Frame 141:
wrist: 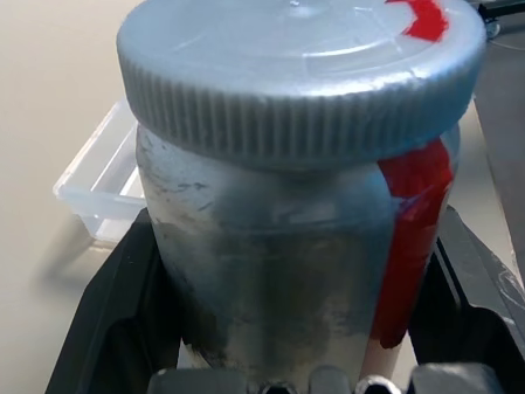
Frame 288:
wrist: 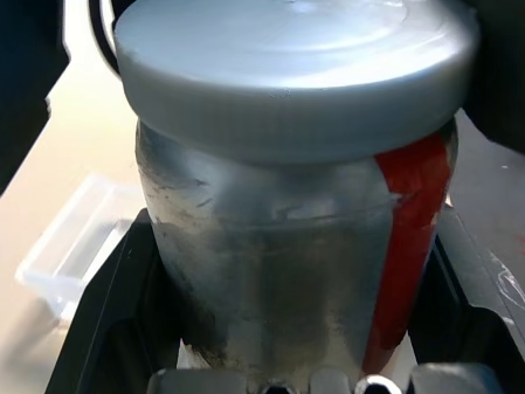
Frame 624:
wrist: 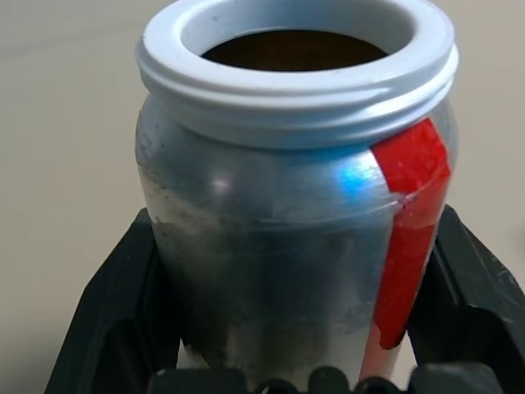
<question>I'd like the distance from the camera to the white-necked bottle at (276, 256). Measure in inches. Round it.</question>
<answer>3 inches</answer>
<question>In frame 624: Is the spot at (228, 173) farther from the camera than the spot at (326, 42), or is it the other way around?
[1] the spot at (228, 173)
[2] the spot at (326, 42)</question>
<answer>[2] the spot at (326, 42)</answer>
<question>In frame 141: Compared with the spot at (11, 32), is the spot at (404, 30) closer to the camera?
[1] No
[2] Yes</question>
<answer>[2] Yes</answer>
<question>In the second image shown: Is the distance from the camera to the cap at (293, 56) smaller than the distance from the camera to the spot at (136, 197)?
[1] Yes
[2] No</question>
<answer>[1] Yes</answer>
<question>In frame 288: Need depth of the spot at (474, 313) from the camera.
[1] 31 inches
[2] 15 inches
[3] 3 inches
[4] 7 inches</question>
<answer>[3] 3 inches</answer>
